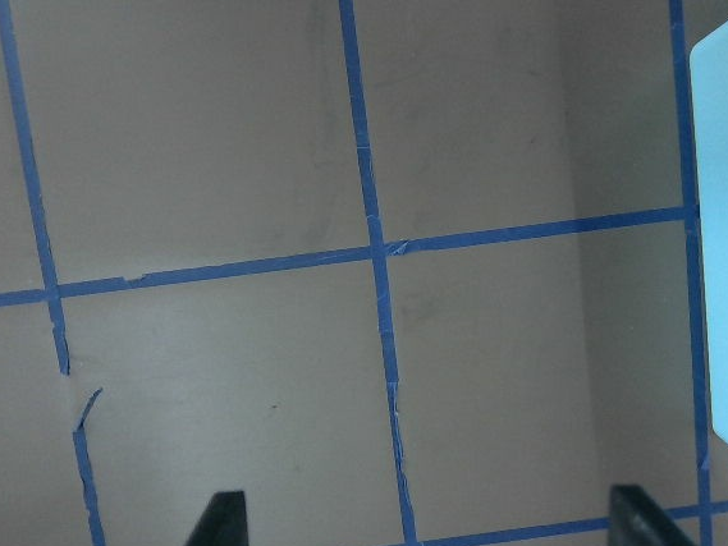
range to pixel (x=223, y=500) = 138 mm
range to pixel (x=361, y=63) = 431 mm
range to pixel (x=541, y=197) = 440 mm
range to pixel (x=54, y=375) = 459 mm
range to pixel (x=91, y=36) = 431 mm
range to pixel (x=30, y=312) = 453 mm
